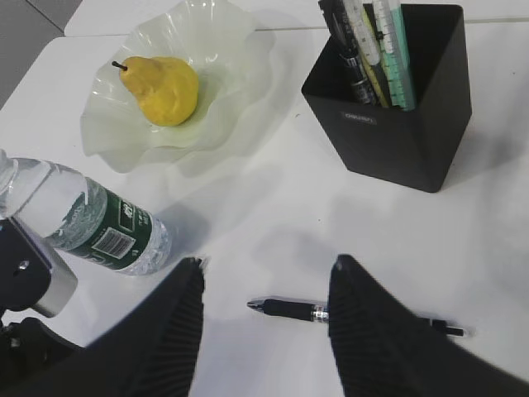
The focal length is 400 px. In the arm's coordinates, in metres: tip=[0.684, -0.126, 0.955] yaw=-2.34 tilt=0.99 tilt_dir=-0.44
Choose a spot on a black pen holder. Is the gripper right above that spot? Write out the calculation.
Black pen holder: at (405, 131)
Going straight down, the gripper lands at: (379, 336)
Gap right in the picture ≈ 0.045 m
Gap up in the picture ≈ 0.096 m
Picture right, in the arm's axes = (cos(yaw), sin(yaw)) = (cos(-2.34), sin(-2.34)) = (-0.696, -0.718)
Picture up, in the arm's axes = (-sin(yaw), cos(yaw)) = (0.718, -0.696)
Move = gap right × picture right + gap up × picture up = 0.045 × (-0.696, -0.718) + 0.096 × (0.718, -0.696) = (0.038, -0.099) m
Goal = tip + move = (0.684, -0.126) + (0.038, -0.099) = (0.722, -0.225) m
Length of the move = √(0.038² + (-0.099)²) = 0.106 m
Lined up (within 0.02 m)? 0.106 ≥ 0.02, so no
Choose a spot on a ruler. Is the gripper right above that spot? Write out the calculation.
Ruler: at (395, 50)
Going straight down, the gripper lands at: (379, 336)
Gap right in the picture ≈ 0.049 m
Gap up in the picture ≈ 0.156 m
Picture right, in the arm's axes = (cos(yaw), sin(yaw)) = (cos(-2.34), sin(-2.34)) = (-0.696, -0.718)
Picture up, in the arm's axes = (-sin(yaw), cos(yaw)) = (0.718, -0.696)
Move = gap right × picture right + gap up × picture up = 0.049 × (-0.696, -0.718) + 0.156 × (0.718, -0.696) = (0.078, -0.144) m
Goal = tip + move = (0.684, -0.126) + (0.078, -0.144) = (0.762, -0.270) m
Length of the move = √(0.078² + (-0.144)²) = 0.164 m
Lined up (within 0.02 m)? 0.164 ≥ 0.02, so no
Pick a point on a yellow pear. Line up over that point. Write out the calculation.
Yellow pear: at (161, 90)
Going straight down, the gripper lands at: (379, 336)
Gap right in the picture ≈ -0.175 m
Gap up in the picture ≈ 0.243 m
Picture right, in the arm's axes = (cos(yaw), sin(yaw)) = (cos(-2.34), sin(-2.34)) = (-0.696, -0.718)
Picture up, in the arm's axes = (-sin(yaw), cos(yaw)) = (0.718, -0.696)
Move = gap right × picture right + gap up × picture up = -0.175 × (-0.696, -0.718) + 0.243 × (0.718, -0.696) = (0.296, -0.043) m
Goal = tip + move = (0.684, -0.126) + (0.296, -0.043) = (0.980, -0.169) m
Length of the move = √(0.296² + (-0.043)²) = 0.299 m
Already lined up (within 0.02 m)? 0.299 ≥ 0.02, so no
